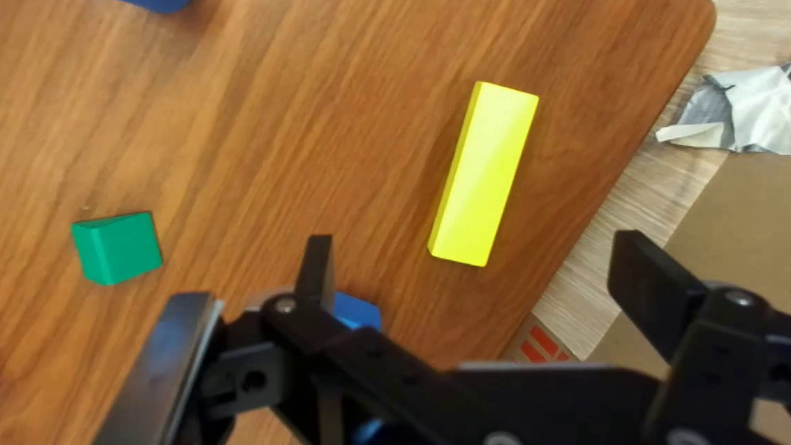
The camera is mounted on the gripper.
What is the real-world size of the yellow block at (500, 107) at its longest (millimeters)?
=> 90 mm
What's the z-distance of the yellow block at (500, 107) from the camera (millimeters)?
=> 249 mm
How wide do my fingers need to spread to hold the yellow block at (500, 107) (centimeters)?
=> 3.2 cm
